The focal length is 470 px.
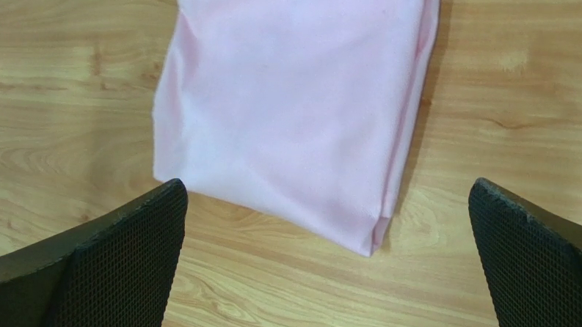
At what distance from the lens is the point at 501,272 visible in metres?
0.121

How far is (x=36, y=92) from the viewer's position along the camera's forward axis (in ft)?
1.895

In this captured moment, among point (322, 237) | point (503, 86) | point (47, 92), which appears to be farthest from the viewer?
point (47, 92)

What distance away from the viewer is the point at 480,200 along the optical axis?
0.456 ft

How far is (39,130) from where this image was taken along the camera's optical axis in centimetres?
56.6

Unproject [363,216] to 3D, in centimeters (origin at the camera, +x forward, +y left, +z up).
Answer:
(33.3, -5.2, -3.7)

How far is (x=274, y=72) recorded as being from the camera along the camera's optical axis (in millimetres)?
375

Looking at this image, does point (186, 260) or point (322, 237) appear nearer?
point (322, 237)

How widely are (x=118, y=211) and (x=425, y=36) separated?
25.7 centimetres

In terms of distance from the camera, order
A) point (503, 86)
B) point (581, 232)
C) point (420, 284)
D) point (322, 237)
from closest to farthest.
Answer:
1. point (581, 232)
2. point (503, 86)
3. point (420, 284)
4. point (322, 237)

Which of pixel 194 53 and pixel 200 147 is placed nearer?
pixel 200 147

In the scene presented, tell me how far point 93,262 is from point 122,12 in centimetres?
47.2

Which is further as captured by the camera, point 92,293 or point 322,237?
point 322,237

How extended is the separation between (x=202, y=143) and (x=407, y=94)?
0.171 m

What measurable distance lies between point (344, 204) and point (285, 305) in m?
0.106

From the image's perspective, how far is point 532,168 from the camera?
296 mm

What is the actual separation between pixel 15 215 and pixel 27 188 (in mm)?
37

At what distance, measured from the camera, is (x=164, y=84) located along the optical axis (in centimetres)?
42.3

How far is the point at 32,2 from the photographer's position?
0.597 m

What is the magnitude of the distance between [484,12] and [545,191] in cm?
13.0

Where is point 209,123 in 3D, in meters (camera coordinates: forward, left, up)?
(0.390, 0.065, 0.033)

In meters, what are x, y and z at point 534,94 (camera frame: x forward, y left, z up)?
(0.297, -0.161, 0.045)

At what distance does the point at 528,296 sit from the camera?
0.105m
